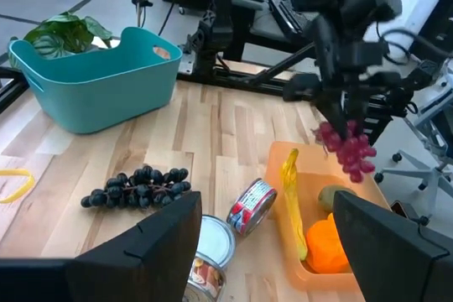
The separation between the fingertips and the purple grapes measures 33.8 centimetres.
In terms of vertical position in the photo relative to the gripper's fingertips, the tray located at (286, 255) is further down.
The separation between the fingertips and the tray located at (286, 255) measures 32.0 centimetres.
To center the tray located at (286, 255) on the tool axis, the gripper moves 5.0 centimetres to the right and 22.1 centimetres down.
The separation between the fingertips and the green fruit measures 40.9 centimetres.
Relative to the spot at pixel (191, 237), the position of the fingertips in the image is higher.
